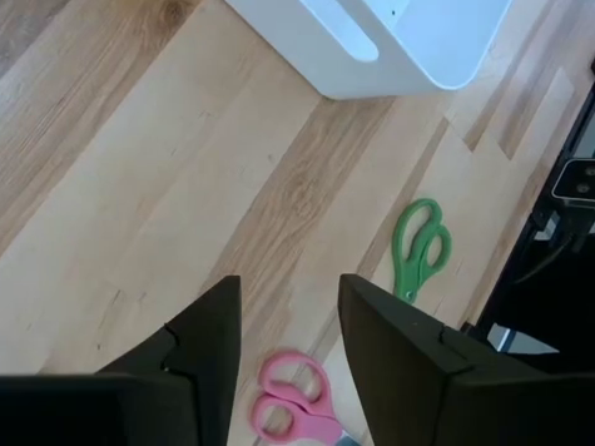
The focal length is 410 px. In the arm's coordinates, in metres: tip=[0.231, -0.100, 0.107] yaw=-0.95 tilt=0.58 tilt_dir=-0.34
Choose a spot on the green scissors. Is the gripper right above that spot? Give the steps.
Green scissors: pixel (413, 269)
Where the gripper would land: (173, 255)
Error right in the picture ~ 0.175 m
Error up in the picture ~ -0.020 m
Picture right, in the arm's axes = (cos(yaw), sin(yaw)) = (cos(-0.95), sin(-0.95)) = (0.582, -0.813)
Picture up, in the arm's axes = (-sin(yaw), cos(yaw)) = (0.813, 0.582)
Move = error right * picture right + error up * picture up = 0.175 * (0.582, -0.813) + (-0.020) * (0.813, 0.582) = (0.086, -0.154) m
New position = tip + move = (0.231, -0.100) + (0.086, -0.154) = (0.317, -0.254) m
Length of the move = sqrt(0.086**2 + (-0.154)**2) = 0.176 m
Lined up (within 0.02 m)? 0.176 >= 0.02, so no
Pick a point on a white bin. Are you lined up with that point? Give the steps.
White bin: pixel (375, 58)
Where the gripper would land: (173, 255)
Error right in the picture ~ 0.076 m
Error up in the picture ~ 0.094 m
Picture right, in the arm's axes = (cos(yaw), sin(yaw)) = (cos(-0.95), sin(-0.95)) = (0.582, -0.813)
Picture up, in the arm's axes = (-sin(yaw), cos(yaw)) = (0.813, 0.582)
Move = error right * picture right + error up * picture up = 0.076 * (0.582, -0.813) + 0.094 * (0.813, 0.582) = (0.121, -0.007) m
New position = tip + move = (0.231, -0.100) + (0.121, -0.007) = (0.352, -0.107) m
Length of the move = sqrt(0.121**2 + (-0.007)**2) = 0.121 m
Lined up (within 0.02 m)? 0.121 >= 0.02, so no
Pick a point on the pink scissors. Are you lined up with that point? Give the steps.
Pink scissors: pixel (313, 422)
Where the gripper would land: (173, 255)
Error right in the picture ~ 0.093 m
Error up in the picture ~ -0.116 m
Picture right, in the arm's axes = (cos(yaw), sin(yaw)) = (cos(-0.95), sin(-0.95)) = (0.582, -0.813)
Picture up, in the arm's axes = (-sin(yaw), cos(yaw)) = (0.813, 0.582)
Move = error right * picture right + error up * picture up = 0.093 * (0.582, -0.813) + (-0.116) * (0.813, 0.582) = (-0.040, -0.143) m
New position = tip + move = (0.231, -0.100) + (-0.040, -0.143) = (0.191, -0.243) m
Length of the move = sqrt((-0.040)**2 + (-0.143)**2) = 0.148 m
Lined up (within 0.02 m)? 0.148 >= 0.02, so no
